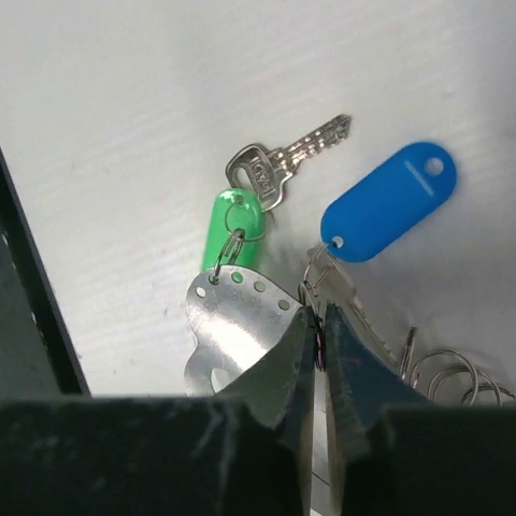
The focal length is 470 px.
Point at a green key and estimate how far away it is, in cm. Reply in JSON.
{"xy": [237, 215], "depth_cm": 18.0}
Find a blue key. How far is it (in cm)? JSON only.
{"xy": [401, 192], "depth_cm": 15.1}
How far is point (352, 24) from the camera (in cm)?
15.1
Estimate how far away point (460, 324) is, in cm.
16.0
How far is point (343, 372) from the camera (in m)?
0.091
